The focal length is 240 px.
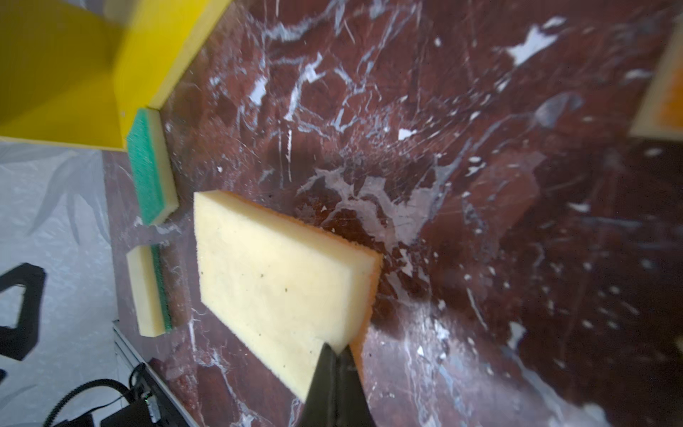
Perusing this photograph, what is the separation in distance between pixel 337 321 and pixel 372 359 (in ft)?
0.221

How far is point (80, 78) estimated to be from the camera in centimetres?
33.7

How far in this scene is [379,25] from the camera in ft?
0.385

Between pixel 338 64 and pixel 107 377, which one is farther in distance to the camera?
pixel 107 377

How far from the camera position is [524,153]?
8.8 cm

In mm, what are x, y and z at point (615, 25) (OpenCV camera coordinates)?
(86, -54, 73)

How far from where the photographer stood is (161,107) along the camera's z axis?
29.0 centimetres

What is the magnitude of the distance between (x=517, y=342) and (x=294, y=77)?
0.566 ft

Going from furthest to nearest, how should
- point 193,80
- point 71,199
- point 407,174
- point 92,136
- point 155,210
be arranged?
point 71,199
point 92,136
point 155,210
point 193,80
point 407,174

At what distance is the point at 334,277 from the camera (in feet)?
0.274

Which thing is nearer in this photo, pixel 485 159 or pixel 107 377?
pixel 485 159

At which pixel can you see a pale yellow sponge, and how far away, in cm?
(281, 273), 10.2 cm

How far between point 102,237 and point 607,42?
79.6 centimetres

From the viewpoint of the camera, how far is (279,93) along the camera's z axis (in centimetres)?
16.4

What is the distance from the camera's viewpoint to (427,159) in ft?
0.357

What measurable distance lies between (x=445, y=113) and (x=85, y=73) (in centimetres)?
49.3

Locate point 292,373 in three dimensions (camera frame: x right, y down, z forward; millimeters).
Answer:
(-18, 65, 106)

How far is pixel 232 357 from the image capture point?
0.763ft
